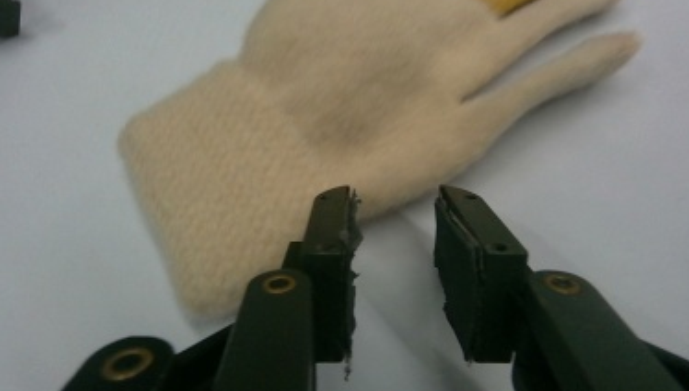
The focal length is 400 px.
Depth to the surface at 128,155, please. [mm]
147 mm

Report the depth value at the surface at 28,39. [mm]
200 mm

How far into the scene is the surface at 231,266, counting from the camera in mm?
103 mm

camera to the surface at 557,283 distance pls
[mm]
68 mm

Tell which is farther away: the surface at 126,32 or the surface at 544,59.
The surface at 126,32

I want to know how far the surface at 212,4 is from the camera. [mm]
197 mm

